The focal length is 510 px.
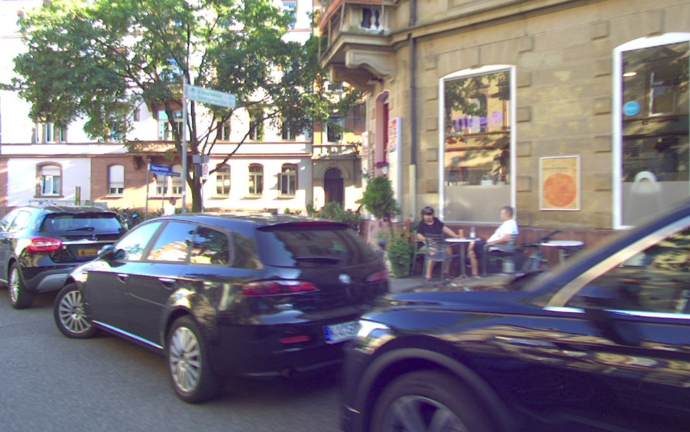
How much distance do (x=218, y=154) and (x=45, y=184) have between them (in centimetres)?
1368

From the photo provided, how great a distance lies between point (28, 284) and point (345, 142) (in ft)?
97.0

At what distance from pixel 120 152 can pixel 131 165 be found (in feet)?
4.47

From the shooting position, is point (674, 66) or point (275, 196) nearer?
point (674, 66)

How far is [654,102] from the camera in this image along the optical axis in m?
10.8

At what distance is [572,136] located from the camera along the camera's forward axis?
27.5 ft

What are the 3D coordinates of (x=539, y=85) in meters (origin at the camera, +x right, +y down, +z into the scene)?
(3.29, -2.15, 8.66)

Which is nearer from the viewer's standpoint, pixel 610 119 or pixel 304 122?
pixel 610 119

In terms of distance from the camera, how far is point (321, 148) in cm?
3584

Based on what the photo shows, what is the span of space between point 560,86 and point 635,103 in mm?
1158

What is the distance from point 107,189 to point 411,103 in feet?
108

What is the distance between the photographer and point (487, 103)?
13272 millimetres

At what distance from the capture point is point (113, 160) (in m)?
37.0

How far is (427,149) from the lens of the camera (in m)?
10.1

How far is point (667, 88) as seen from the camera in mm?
10641

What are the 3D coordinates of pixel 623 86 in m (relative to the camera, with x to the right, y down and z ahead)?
(4.31, -1.95, 7.95)

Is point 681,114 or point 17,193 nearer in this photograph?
point 681,114

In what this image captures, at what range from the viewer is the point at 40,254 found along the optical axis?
7.29 meters

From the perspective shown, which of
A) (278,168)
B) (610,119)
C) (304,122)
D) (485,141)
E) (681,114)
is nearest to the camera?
(610,119)

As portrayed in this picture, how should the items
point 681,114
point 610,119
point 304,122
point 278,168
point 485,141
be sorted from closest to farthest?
point 610,119 → point 681,114 → point 485,141 → point 304,122 → point 278,168

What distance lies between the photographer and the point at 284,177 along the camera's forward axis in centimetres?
3655

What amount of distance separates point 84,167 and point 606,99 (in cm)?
3744

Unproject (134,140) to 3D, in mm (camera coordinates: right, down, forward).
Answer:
(-15291, -5331, 36840)
